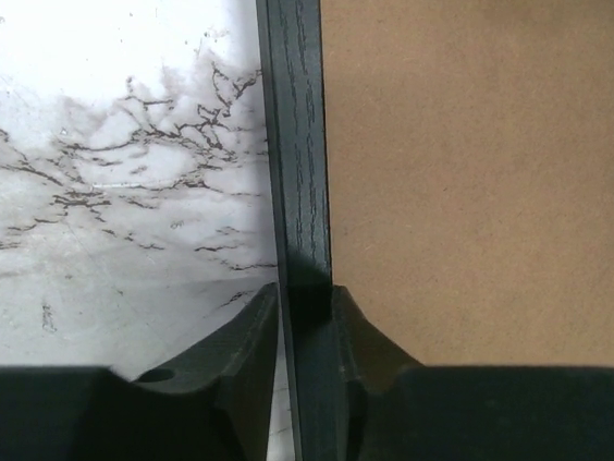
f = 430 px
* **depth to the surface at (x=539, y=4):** 14.5 cm
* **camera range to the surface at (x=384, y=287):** 16.0 cm
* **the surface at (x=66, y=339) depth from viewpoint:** 14.1 cm
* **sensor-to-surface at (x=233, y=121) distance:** 13.8 cm
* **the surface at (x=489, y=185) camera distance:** 16.0 cm
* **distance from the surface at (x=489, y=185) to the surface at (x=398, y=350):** 9.7 cm
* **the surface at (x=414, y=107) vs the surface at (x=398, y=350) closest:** the surface at (x=398, y=350)
